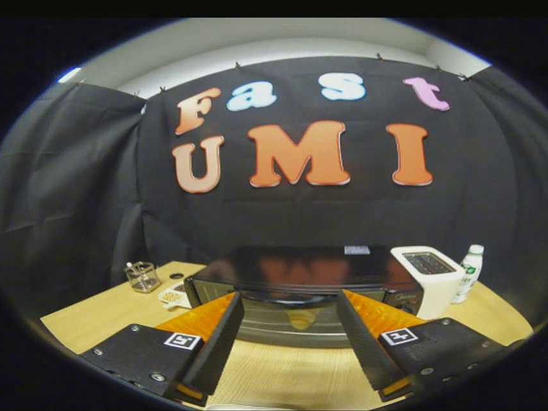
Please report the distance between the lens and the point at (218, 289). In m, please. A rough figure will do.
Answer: 0.30 m.
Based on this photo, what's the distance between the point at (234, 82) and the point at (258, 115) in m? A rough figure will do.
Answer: 0.28 m.
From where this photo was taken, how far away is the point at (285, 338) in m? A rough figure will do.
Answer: 0.30 m.
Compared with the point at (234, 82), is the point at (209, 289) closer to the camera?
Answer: Yes.
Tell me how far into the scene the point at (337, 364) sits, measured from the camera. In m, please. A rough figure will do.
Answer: 0.25 m.
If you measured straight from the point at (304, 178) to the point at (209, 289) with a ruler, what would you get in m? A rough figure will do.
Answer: 0.60 m.
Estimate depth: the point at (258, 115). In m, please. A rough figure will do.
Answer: 0.82 m.
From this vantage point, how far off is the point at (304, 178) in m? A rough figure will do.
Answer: 0.79 m.
